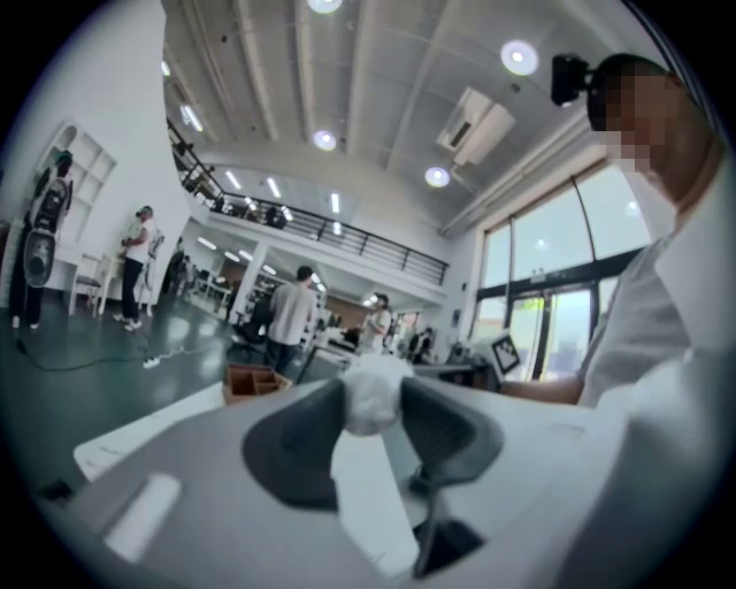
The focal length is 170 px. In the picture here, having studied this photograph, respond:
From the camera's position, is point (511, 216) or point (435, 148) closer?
point (511, 216)

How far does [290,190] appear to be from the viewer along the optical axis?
6.151 meters

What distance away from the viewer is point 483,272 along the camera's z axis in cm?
361.7

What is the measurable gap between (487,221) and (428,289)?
2232 millimetres

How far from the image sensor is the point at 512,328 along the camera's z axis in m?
2.462

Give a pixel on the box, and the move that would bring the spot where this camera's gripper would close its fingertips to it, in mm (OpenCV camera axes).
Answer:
(255,380), offset (-445, 277, 455)

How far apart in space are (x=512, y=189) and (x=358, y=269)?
12.927ft

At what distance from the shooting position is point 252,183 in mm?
5959

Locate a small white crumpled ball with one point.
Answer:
(372, 392)

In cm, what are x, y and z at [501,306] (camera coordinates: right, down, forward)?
(257.4, 21.9, 285.4)

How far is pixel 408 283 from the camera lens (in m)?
4.334

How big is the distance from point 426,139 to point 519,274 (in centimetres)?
382.7

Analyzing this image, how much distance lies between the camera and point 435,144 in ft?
11.003

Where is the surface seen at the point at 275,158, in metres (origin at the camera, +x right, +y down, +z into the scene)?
(-3.016, -4.464, 4.357)

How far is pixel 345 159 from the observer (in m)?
4.634

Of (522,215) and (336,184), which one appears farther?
(336,184)

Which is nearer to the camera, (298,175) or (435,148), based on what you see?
(435,148)

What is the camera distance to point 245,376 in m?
0.535

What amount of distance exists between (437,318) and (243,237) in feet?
19.131
